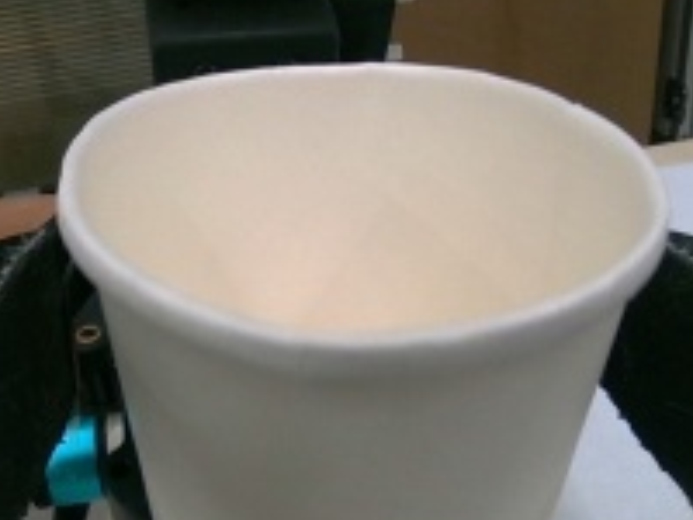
The photo places the spot at pixel (310,60) at a depth of 185mm.
The spot at pixel (355,272) is at a depth of 121mm.
The spot at pixel (320,178) lies at a distance from the spot at pixel (459,507) of about 56mm.
The depth of the spot at pixel (299,19) is 181mm.
The vector from the spot at pixel (25,78) to the spot at pixel (299,19) has a length of 1846mm.
The depth at the spot at pixel (168,390) is 70mm.
Measured in 3D, the distance from the spot at pixel (355,272) to the spot at pixel (168,390) is 55mm.
Seen from the camera, the spot at pixel (25,78) lies at a depth of 1812mm.
